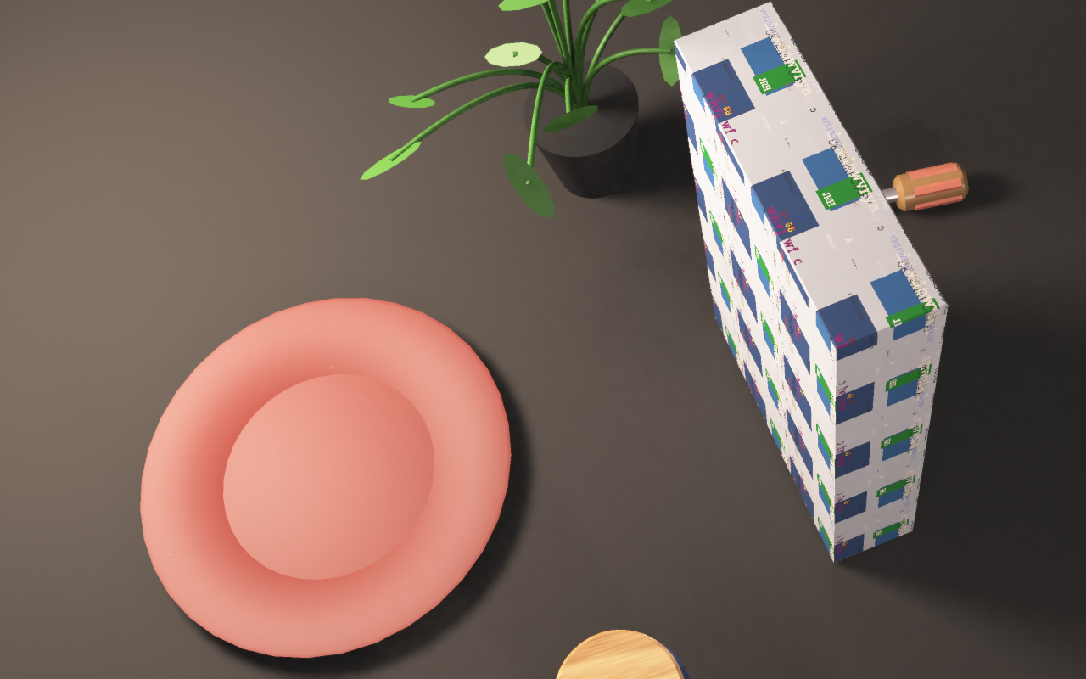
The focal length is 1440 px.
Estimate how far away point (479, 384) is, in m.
0.978
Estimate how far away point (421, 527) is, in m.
0.949
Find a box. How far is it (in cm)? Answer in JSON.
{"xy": [811, 279], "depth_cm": 64.8}
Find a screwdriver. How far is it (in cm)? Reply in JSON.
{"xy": [928, 187], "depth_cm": 97.3}
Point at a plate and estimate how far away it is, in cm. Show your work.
Location: (325, 477)
Edges: (152, 564), (498, 391)
Apparent size = sqrt((498 - 152)^2 + (564 - 391)^2) = 387 px
True size: about 25.7 cm
Depth = focal length * true size / apparent size = 1440 * 25.7 / 387 = 95.6 cm
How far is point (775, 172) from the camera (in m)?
0.676
